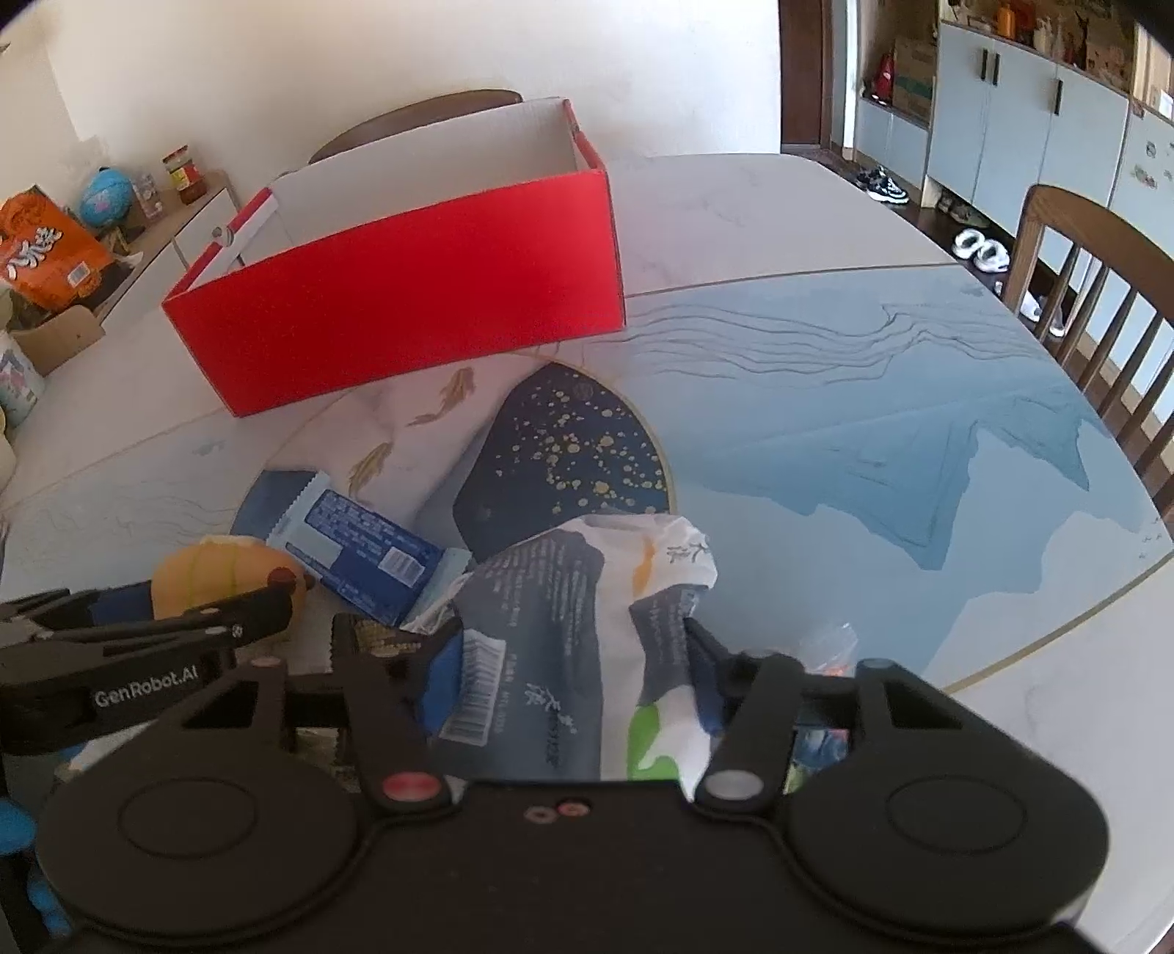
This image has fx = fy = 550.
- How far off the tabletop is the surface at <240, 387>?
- 2.5 centimeters
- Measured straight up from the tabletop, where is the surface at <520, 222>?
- 8.6 centimeters
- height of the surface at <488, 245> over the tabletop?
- 7.6 centimeters
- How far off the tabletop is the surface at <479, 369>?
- 0.0 centimeters
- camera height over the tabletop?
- 19.9 centimeters
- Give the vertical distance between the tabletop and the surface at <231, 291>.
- 9.6 centimeters
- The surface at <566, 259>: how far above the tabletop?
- 5.8 centimeters
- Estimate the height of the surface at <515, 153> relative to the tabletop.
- 6.7 centimeters
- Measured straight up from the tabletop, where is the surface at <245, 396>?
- 1.7 centimeters
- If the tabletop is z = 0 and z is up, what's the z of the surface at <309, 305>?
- 6.9 centimeters
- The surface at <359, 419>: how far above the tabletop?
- 0.0 centimeters
